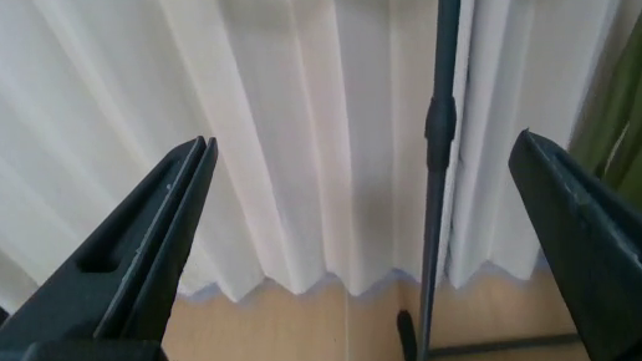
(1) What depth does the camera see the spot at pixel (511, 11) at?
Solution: about 58 cm
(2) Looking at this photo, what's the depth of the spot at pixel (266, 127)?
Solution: about 77 cm
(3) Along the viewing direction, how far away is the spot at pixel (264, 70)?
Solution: about 69 cm
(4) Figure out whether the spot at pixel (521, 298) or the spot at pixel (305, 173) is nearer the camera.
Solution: the spot at pixel (305, 173)
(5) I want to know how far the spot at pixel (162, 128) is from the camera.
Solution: about 78 cm
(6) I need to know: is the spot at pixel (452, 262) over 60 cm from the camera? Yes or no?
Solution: yes
